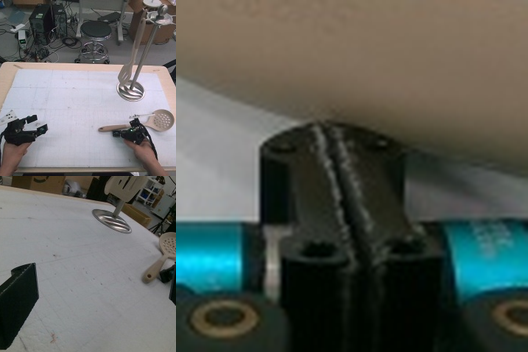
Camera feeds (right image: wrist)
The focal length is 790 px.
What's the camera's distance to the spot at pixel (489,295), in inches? 3
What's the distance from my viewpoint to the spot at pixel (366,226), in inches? 3
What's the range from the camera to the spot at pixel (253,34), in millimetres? 99
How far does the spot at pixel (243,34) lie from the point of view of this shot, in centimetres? 10
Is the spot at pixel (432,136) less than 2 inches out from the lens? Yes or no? No.
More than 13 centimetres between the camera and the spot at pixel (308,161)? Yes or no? No.
